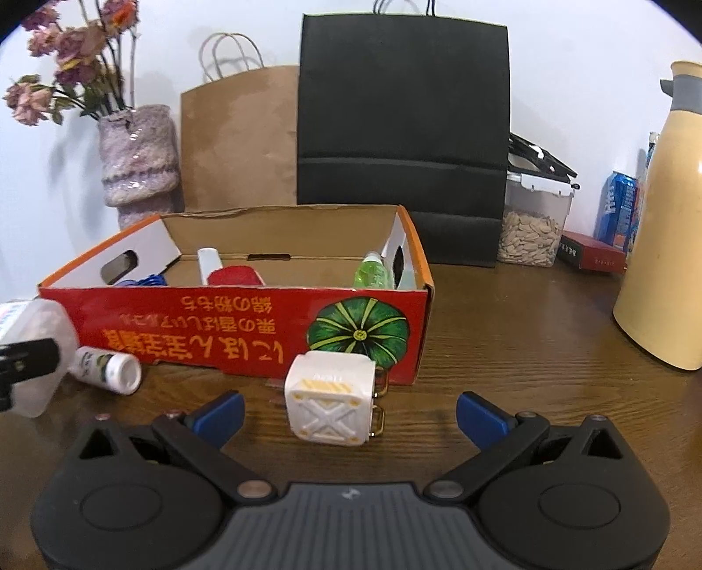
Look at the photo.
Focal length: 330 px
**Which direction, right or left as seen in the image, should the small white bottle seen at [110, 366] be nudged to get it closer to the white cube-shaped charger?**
right

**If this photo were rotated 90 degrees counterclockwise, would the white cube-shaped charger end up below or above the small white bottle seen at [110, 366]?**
above

